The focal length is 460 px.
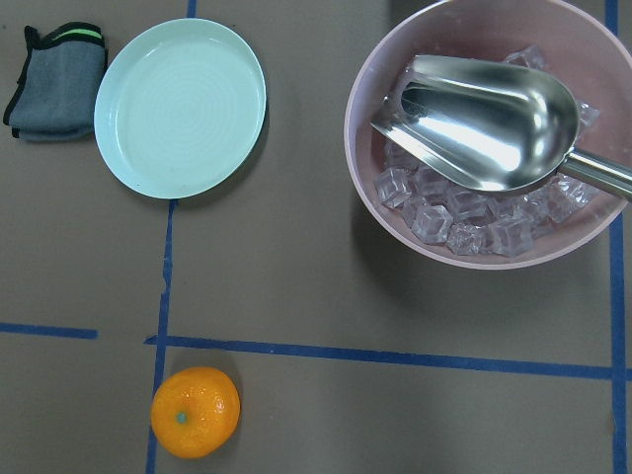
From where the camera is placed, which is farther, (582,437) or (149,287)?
(149,287)

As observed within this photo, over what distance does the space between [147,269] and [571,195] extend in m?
0.387

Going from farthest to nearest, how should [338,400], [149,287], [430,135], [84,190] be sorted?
1. [84,190]
2. [149,287]
3. [338,400]
4. [430,135]

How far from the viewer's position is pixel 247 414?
42.5cm

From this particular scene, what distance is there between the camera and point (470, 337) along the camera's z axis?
0.392 m

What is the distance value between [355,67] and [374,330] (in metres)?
0.251

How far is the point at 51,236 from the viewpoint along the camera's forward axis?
492 mm

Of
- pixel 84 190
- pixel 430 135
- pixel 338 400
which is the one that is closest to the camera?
pixel 430 135

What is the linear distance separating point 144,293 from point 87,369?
98 millimetres

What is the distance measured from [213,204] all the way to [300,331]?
15.2 centimetres

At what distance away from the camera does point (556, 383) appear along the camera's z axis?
0.374 metres

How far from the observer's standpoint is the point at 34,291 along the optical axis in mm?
488

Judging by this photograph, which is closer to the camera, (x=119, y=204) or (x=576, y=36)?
(x=576, y=36)

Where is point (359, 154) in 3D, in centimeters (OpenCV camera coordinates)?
(3.3, -6.3, 35.6)

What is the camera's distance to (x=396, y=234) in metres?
0.322

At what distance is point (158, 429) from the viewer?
1.269 ft

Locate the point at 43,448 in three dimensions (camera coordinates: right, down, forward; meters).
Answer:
(-0.279, 0.218, 0.464)

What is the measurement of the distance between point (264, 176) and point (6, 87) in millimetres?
339

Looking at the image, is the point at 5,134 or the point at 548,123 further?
the point at 5,134

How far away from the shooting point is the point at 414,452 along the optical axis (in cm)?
39.1

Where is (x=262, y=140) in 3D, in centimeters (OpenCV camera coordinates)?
(-5.5, -9.4, 45.4)

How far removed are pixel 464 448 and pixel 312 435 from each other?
131 mm

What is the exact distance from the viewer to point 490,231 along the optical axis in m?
0.348
